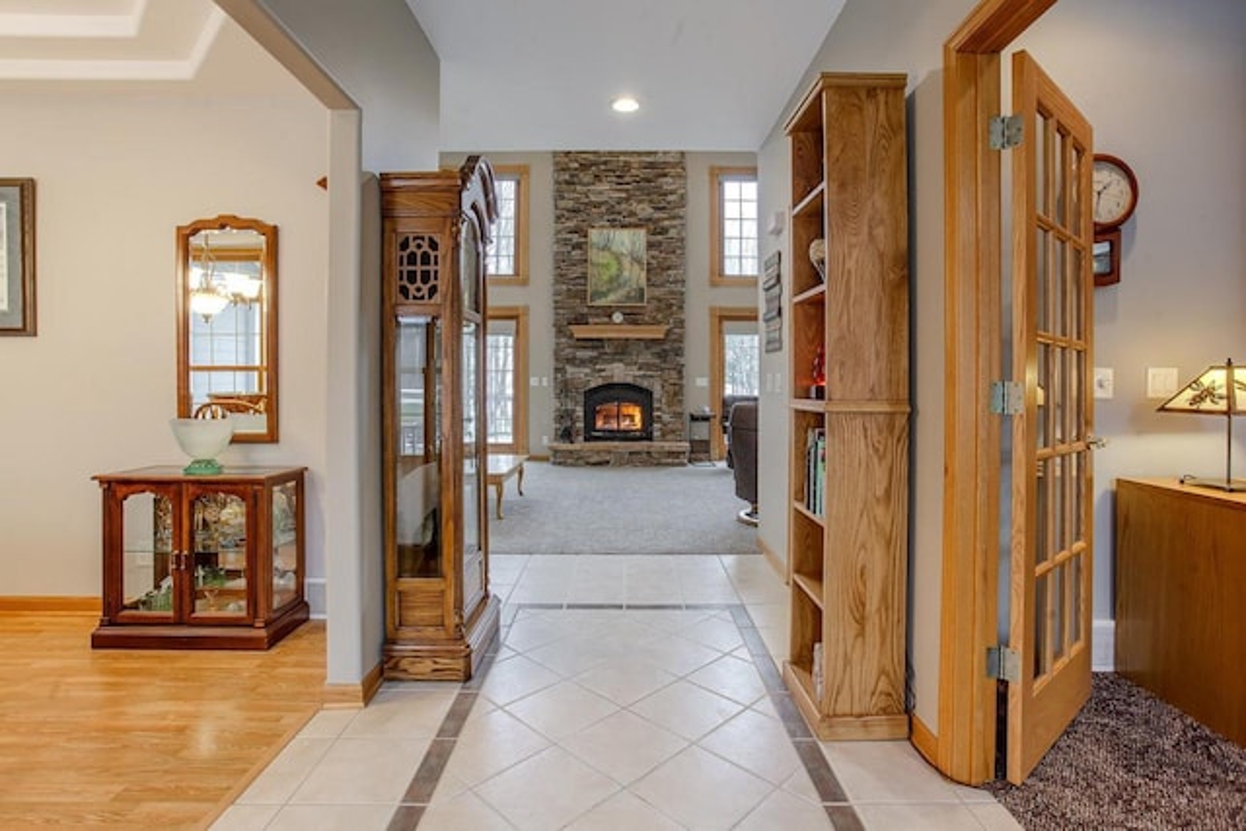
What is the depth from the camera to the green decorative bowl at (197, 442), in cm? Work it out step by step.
Edges: (171, 428), (233, 428)
True span across the line of sight ~ 27.6 cm
Apparent span = 233 - 171 = 62 px
Focal length ~ 680 px
Depth = focal length * true span / apparent span = 680 * 27.6 / 62 = 302.7 cm
